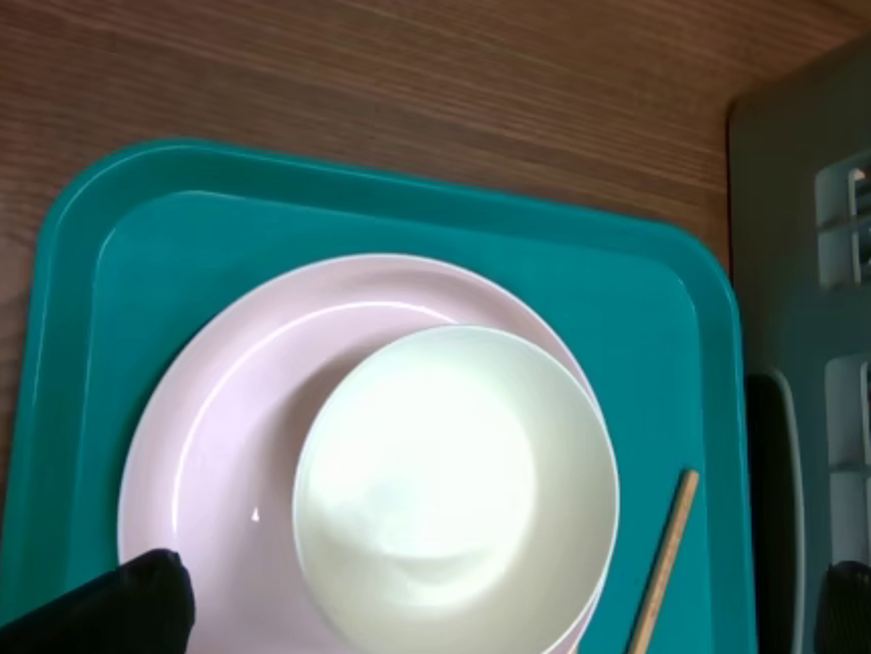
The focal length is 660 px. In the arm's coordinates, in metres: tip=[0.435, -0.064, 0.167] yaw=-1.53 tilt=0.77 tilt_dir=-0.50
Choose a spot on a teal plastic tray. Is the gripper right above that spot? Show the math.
Teal plastic tray: at (187, 219)
Where the gripper would land: (308, 519)
Error right in the image ≈ -0.047 m
Error up in the image ≈ 0.108 m
Image right, in the arm's axes = (cos(yaw), sin(yaw)) = (cos(-1.53), sin(-1.53)) = (0.041, -0.999)
Image up, in the arm's axes = (-sin(yaw), cos(yaw)) = (0.999, 0.041)
Move = error right × image right + error up × image up = -0.047 × (0.041, -0.999) + 0.108 × (0.999, 0.041) = (0.106, 0.051) m
New position = tip + move = (0.435, -0.064) + (0.106, 0.051) = (0.541, -0.013) m
Distance to move = √(0.106² + 0.051²) = 0.118 m
Lined up (within 0.02 m)? 0.118 ≥ 0.02, so no
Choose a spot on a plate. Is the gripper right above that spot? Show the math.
Plate: at (254, 373)
Where the gripper would land: (308, 519)
Error right in the image ≈ -0.020 m
Error up in the image ≈ 0.051 m
Image right, in the arm's axes = (cos(yaw), sin(yaw)) = (cos(-1.53), sin(-1.53)) = (0.041, -0.999)
Image up, in the arm's axes = (-sin(yaw), cos(yaw)) = (0.999, 0.041)
Move = error right × image right + error up × image up = -0.020 × (0.041, -0.999) + 0.051 × (0.999, 0.041) = (0.050, 0.022) m
New position = tip + move = (0.435, -0.064) + (0.050, 0.022) = (0.485, -0.042) m
Distance to move = √(0.050² + 0.022²) = 0.055 m
Lined up (within 0.02 m)? 0.055 ≥ 0.02, so no
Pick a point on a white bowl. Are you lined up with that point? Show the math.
White bowl: at (456, 484)
Where the gripper would land: (308, 519)
Error right in the image ≈ 0.061 m
Error up in the image ≈ 0.012 m
Image right, in the arm's axes = (cos(yaw), sin(yaw)) = (cos(-1.53), sin(-1.53)) = (0.041, -0.999)
Image up, in the arm's axes = (-sin(yaw), cos(yaw)) = (0.999, 0.041)
Move = error right × image right + error up × image up = 0.061 × (0.041, -0.999) + 0.012 × (0.999, 0.041) = (0.014, -0.060) m
New position = tip + move = (0.435, -0.064) + (0.014, -0.060) = (0.449, -0.124) m
Distance to move = √(0.014² + (-0.060)²) = 0.062 m
Lined up (within 0.02 m)? 0.062 ≥ 0.02, so no
